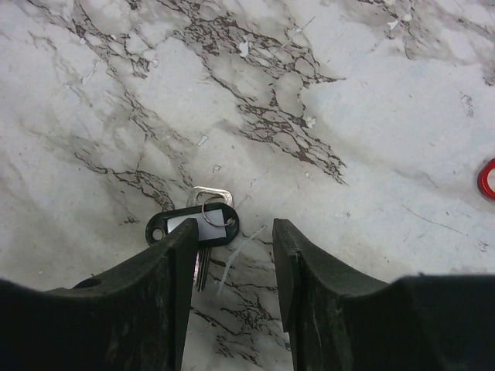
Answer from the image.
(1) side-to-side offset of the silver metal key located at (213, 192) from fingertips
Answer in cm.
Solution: 1.2 cm left
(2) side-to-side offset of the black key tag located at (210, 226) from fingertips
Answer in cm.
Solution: 1.3 cm left
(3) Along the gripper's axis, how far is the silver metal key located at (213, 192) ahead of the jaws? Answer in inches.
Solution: 0.8 in
